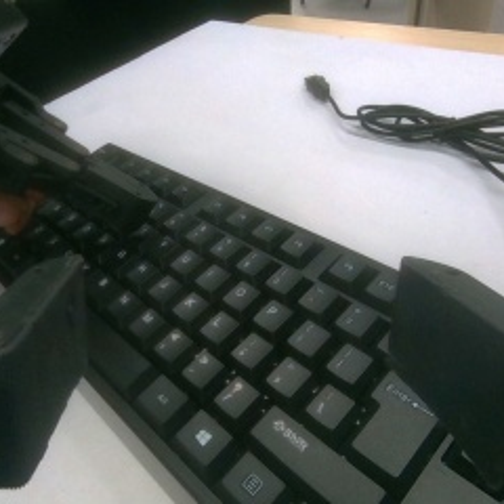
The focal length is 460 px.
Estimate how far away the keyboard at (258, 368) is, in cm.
19.5
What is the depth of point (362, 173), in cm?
29.3
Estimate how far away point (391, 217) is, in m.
0.258
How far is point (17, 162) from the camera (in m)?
0.204
